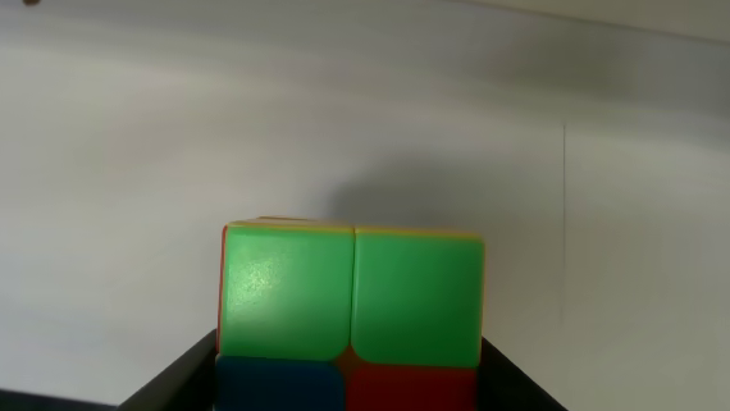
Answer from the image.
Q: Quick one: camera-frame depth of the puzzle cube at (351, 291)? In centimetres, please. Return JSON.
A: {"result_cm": 7.9}
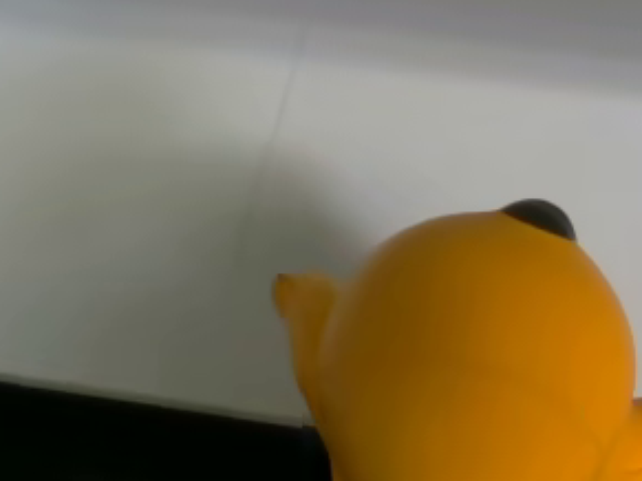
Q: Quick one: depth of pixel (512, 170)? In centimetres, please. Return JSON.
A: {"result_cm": 25.3}
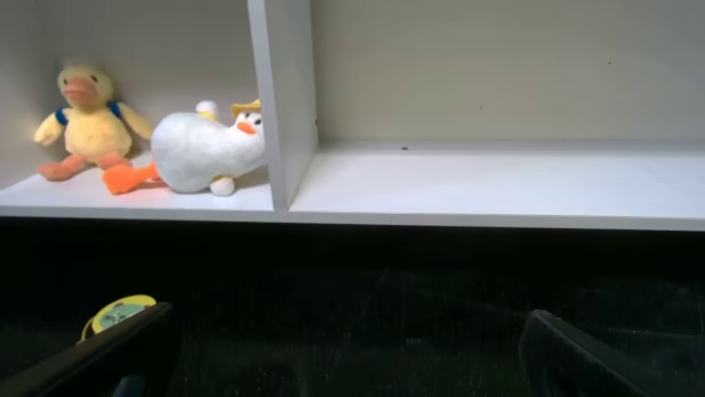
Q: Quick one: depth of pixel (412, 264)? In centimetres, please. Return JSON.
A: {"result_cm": 38.9}
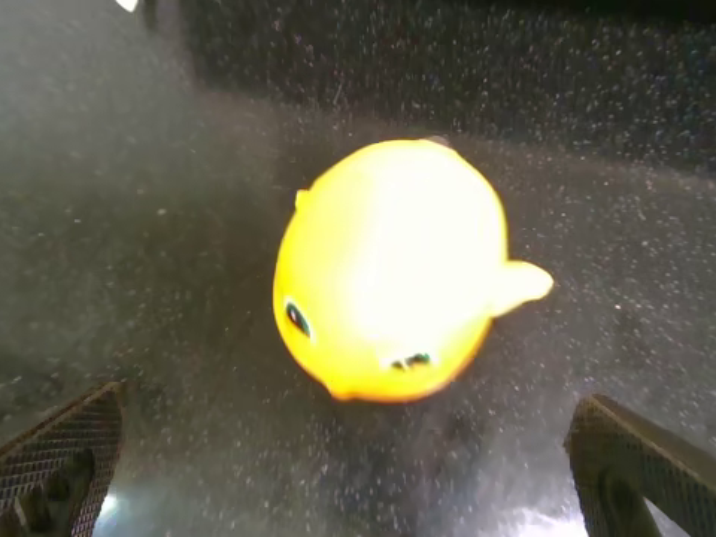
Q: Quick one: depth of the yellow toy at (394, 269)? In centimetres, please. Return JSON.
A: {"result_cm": 11.3}
